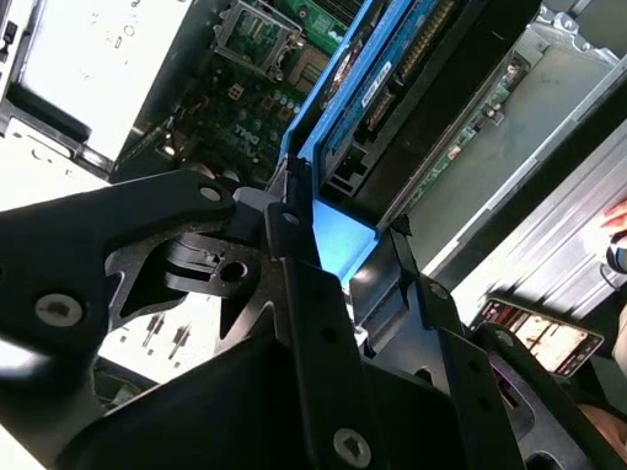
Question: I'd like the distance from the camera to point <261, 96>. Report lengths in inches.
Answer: 17.9in or so.

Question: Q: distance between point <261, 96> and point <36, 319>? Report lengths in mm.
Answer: Looks like 416mm.

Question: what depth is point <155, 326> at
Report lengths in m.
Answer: 0.597m.

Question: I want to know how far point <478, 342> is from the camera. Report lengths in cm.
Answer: Looks like 12.0cm.

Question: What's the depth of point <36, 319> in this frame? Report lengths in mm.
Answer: That's 64mm.

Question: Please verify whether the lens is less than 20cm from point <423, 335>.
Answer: Yep.

